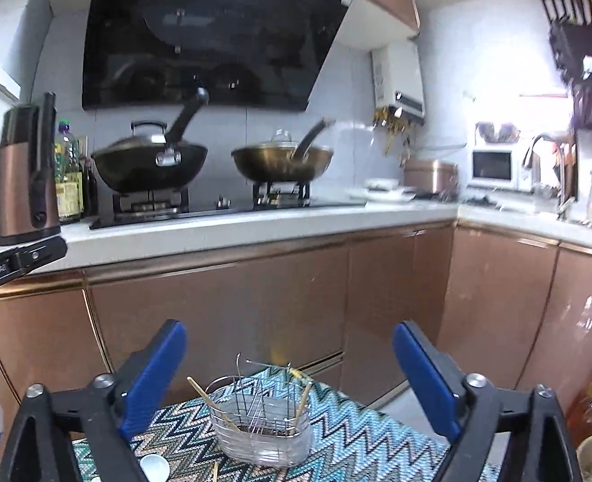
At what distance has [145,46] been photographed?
61.0cm

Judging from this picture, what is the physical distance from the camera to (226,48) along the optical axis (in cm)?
71.7

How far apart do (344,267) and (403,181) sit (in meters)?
1.18

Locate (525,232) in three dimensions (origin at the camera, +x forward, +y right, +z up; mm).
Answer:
(718, 801, 35)

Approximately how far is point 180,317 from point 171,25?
0.75 m

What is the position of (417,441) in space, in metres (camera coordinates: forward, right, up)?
(0.350, 0.212, -0.341)

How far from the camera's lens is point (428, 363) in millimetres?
86

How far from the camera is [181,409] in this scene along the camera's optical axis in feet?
1.40

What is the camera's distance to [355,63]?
50.49 inches

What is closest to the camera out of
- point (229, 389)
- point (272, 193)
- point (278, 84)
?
point (229, 389)

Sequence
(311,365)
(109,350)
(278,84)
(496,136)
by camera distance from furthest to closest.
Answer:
(496,136)
(278,84)
(311,365)
(109,350)

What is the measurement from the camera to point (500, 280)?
819 mm

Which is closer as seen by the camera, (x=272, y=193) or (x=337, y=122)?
(x=272, y=193)

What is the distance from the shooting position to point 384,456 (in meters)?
0.33

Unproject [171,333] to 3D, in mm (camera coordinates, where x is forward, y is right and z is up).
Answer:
(104, -52, -39)

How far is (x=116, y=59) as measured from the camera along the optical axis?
590 millimetres

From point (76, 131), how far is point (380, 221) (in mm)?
1039

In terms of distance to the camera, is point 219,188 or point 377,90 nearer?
point 219,188

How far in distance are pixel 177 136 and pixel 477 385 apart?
23.27 inches

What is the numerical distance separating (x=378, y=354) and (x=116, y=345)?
2.476ft

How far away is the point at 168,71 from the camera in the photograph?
72.6 centimetres

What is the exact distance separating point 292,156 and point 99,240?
0.53 meters

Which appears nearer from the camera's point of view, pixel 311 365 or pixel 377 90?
pixel 311 365
